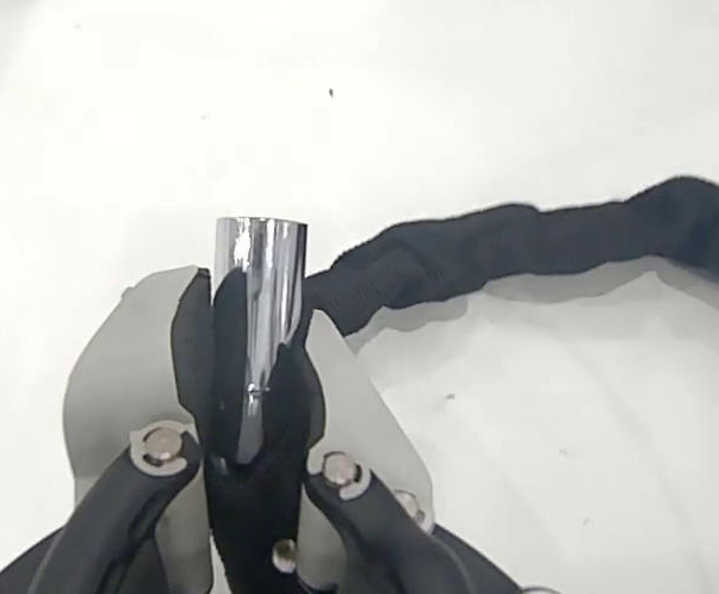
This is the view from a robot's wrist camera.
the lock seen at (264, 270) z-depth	11 cm
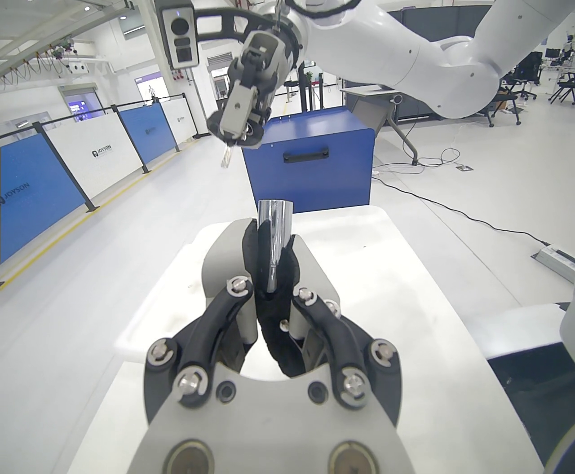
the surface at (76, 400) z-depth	90 cm
